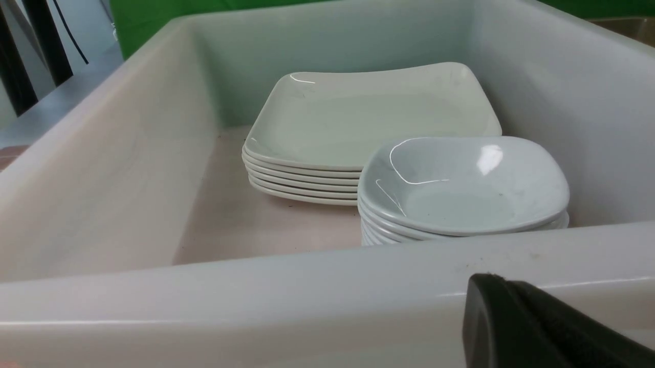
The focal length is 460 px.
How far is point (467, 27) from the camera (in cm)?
56.8
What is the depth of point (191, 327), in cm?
14.0
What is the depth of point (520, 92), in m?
0.465
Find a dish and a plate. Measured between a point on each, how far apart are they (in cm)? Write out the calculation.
Dish: pixel (494, 190), depth ≈ 32.1 cm
Plate: pixel (333, 114), depth ≈ 51.8 cm
Offset across the image ≈ 14.0 cm
Depth offset = 51.8 - 32.1 = 19.7 cm
Total distance = √(offset across the image² + depth offset²) = √(14.0² + 19.7²) = 24.2 cm
